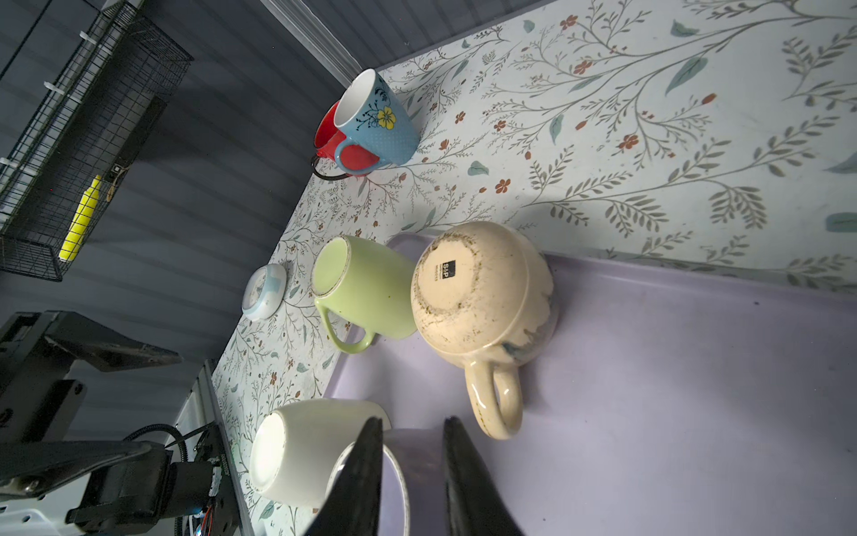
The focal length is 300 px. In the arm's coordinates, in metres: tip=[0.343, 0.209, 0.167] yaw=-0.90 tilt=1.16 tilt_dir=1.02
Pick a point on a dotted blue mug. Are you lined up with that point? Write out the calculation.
Dotted blue mug: pixel (385, 125)
Spot straight below the gripper: (557, 448)
Gap right in the picture ≈ -0.106 m
Gap up in the picture ≈ 0.339 m
Picture right, in the arm's axes = (cos(yaw), sin(yaw)) = (cos(-0.90), sin(-0.90)) = (0.622, -0.783)
Picture up, in the arm's axes = (-sin(yaw), cos(yaw)) = (0.783, 0.622)
Move = gap right * picture right + gap up * picture up = -0.106 * (0.622, -0.783) + 0.339 * (0.783, 0.622) = (0.200, 0.294) m
Target = tip + move = (0.343, 0.209) + (0.200, 0.294) = (0.543, 0.503) m
Distance to move = sqrt(0.200^2 + 0.294^2) = 0.356 m
Lined up (within 0.02 m)? 0.356 >= 0.02, so no
